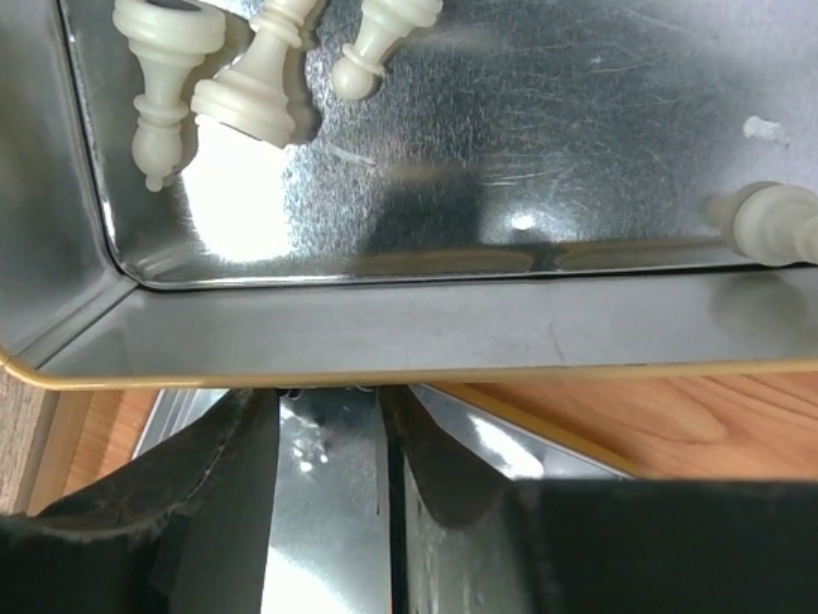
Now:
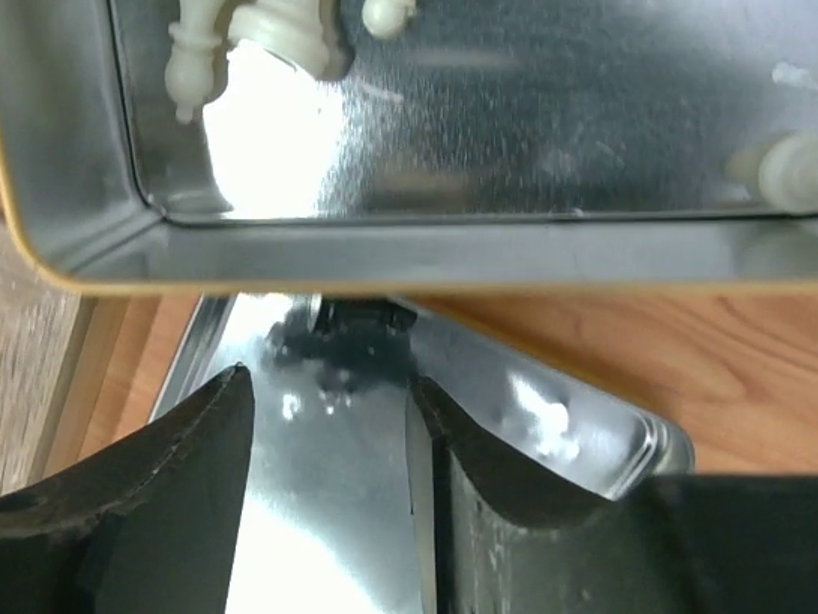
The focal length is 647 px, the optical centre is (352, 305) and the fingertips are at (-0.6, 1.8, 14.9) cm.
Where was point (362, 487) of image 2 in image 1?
[339, 541]
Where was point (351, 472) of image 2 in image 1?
[331, 526]
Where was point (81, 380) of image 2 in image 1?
[56, 440]
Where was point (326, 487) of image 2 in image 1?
[309, 539]
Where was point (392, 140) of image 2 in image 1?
[365, 202]
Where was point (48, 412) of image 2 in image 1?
[23, 475]
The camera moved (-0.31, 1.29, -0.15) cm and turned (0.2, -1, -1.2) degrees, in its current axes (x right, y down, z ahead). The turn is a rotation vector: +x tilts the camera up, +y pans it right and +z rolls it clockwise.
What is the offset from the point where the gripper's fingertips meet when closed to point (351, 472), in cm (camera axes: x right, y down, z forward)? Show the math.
Match in image 1: (331, 526)
Lens distortion: small
Corrected for the turn = (331, 526) rotated by (-0.2, 1, 1.2) degrees = (338, 528)
Parallax in y = 528 − 472 = 56 px
Pixels from centre = 528 − 305 = 223 px
Depth = (focal length × move down − pixels from centre × move ahead) ÷ parallax = (647 × 1.29 − 223 × (-0.15)) ÷ 56 = (834.63 − (-33.45)) ÷ 56 = 868.08 ÷ 56 = 15.5 cm
Right of the camera = (x − centre x) × depth ÷ focal length = (351 − 352) × 15.5 ÷ 647 = 0.0 cm
Down from the camera = (y − centre y) × depth ÷ focal length = (472 − 305) × 15.5 ÷ 647 = 4.0 cm
From the fingertips = (right, down, depth) − fingertips = (0.0, 4.0, 15.5) − (-0.6, 1.8, 14.9) = (0.6, 2.2, 0.6) cm
Between the fingers? no
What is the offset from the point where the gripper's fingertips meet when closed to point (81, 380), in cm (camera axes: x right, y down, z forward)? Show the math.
Match in image 1: (56, 440)
Lens distortion: small
Corrected for the turn = (56, 440) rotated by (-0.2, 1, 1.2) degrees = (67, 435)
Parallax in y = 435 − 380 = 55 px
Pixels from centre = 435 − 305 = 130 px
Depth = (focal length × move down − pixels from centre × move ahead) ÷ parallax = (647 × 1.29 − 130 × (-0.15)) ÷ 55 = (834.63 − (-19.5)) ÷ 55 = 854.13 ÷ 55 = 15.5 cm
Right of the camera = (x − centre x) × depth ÷ focal length = (81 − 352) × 15.5 ÷ 647 = -6.5 cm
Down from the camera = (y − centre y) × depth ÷ focal length = (380 − 305) × 15.5 ÷ 647 = 1.8 cm
From the fingertips = (right, down, depth) − fingertips = (-6.5, 1.8, 15.5) − (-0.6, 1.8, 14.9) = (-5.9, 0.0, 0.6) cm
Between the fingers? no
